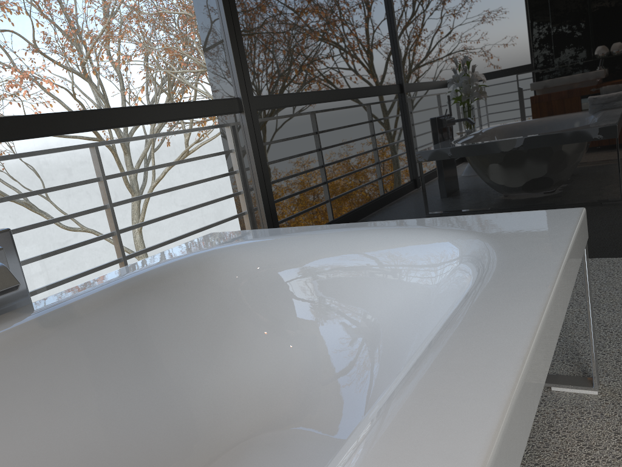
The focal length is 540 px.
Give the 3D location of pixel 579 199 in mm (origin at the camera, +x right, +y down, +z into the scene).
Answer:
(1244, -131, 2499)

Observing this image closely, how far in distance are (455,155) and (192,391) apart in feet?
5.94

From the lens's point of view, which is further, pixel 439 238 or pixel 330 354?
pixel 330 354

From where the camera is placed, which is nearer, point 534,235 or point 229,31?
point 534,235

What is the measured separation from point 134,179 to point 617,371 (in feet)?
56.5

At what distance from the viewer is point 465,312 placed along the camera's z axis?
875 millimetres

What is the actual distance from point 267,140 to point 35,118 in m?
1.42

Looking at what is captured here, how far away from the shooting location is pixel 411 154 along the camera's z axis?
2.86 meters

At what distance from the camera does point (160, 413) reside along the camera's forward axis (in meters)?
1.46

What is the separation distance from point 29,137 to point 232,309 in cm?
114

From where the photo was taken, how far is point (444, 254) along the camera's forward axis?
4.50ft

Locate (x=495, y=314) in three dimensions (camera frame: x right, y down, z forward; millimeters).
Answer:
(290, 135, 845)

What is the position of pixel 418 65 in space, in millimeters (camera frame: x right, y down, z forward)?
(542, -818, 2721)

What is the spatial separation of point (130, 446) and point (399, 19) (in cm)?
228

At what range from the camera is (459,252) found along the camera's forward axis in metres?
1.32

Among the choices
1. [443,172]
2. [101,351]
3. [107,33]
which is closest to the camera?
[101,351]

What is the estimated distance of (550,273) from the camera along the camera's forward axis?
978mm

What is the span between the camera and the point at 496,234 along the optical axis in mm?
1312

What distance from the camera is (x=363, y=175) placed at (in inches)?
119

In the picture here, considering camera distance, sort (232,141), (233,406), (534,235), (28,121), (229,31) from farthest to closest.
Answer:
(232,141), (229,31), (28,121), (233,406), (534,235)

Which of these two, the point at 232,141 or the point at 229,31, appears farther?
the point at 232,141

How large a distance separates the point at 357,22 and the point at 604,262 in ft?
5.54

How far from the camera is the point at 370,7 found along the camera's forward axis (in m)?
2.77
